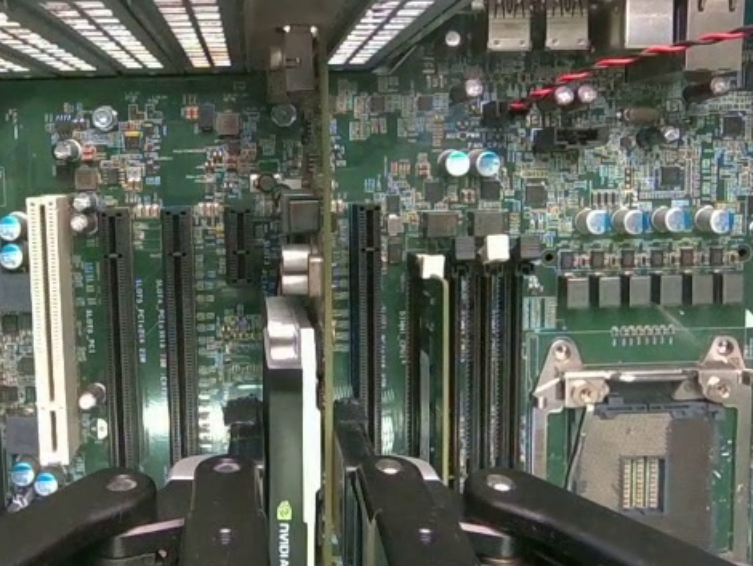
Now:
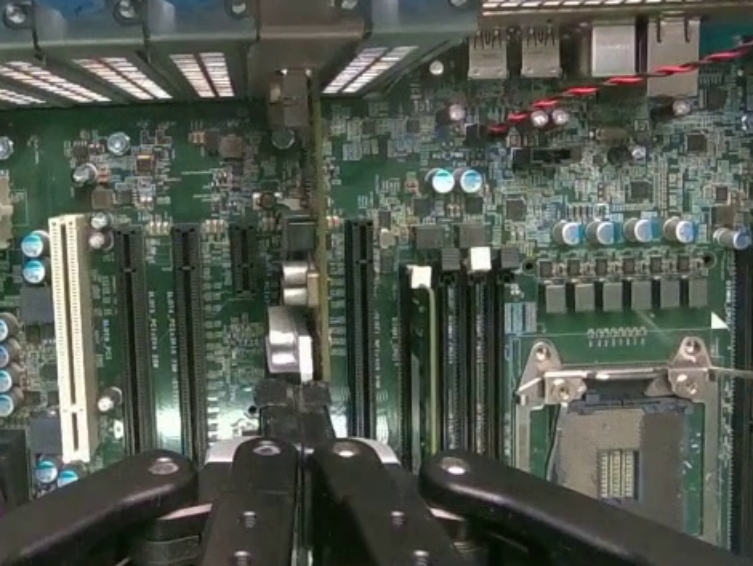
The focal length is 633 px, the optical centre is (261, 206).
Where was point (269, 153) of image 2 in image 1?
[269, 130]
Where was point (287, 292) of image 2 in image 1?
[287, 280]
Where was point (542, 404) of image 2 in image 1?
[561, 407]
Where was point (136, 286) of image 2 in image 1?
[122, 273]
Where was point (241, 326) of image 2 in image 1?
[235, 318]
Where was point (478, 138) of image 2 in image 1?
[496, 117]
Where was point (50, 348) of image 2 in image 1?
[28, 340]
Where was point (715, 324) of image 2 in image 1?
[749, 323]
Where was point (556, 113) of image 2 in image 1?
[583, 89]
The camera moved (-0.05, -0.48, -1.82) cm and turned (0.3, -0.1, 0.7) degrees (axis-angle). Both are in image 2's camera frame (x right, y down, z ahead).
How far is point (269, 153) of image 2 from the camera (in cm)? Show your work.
Same point in image 1: (269, 130)
Lens distortion: small
Corrected for the turn = (269, 130) rotated by (-0.3, 0.1, -0.7) degrees = (269, 133)
Disparity in y = 133 - 153 = -20 px
Pixels from centre = 133 - 206 = -73 px
Depth = (focal length × move down - pixels from centre × move ahead) / disparity = (633 × (-0.48) - (-73) × (-1.82)) / (-20) = (-303.84 - 132.86) / (-20) = -436.7 / (-20) = 21.8 cm
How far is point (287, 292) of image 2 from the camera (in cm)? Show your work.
Same point in image 1: (287, 280)
Lens distortion: small
Corrected for the turn = (287, 280) rotated by (-0.3, 0.1, -0.7) degrees = (289, 283)
Disparity in y = 283 - 292 = -9 px, too small to triangulate
Estimated depth ≈ 17.4 cm
